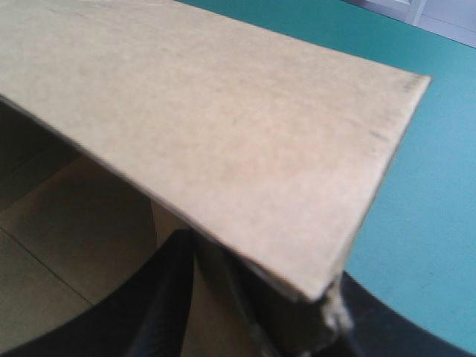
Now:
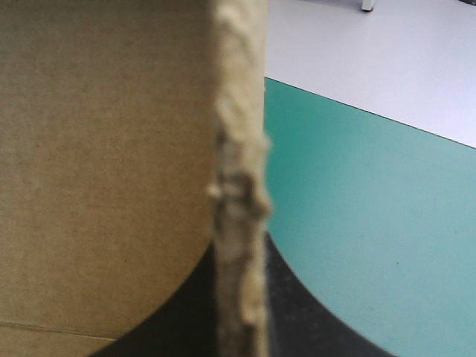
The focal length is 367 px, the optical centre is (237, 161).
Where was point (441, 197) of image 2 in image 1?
out of view
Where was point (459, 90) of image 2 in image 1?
out of view
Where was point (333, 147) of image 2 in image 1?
[463, 64]
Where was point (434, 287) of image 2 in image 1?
out of view
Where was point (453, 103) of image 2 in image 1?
out of view
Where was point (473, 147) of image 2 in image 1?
out of view
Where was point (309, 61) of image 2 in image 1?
out of view
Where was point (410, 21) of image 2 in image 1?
out of view
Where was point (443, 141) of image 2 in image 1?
out of view
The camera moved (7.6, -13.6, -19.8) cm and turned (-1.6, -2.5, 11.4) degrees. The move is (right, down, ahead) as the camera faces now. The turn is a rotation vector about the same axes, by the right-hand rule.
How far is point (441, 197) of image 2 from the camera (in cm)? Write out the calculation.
Same point in image 1: out of view, so can't triangulate
Depth by eye ≈ 49.7 cm
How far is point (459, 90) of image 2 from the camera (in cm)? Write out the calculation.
Same point in image 1: out of view, so can't triangulate
Depth by eye ≈ 59.8 cm
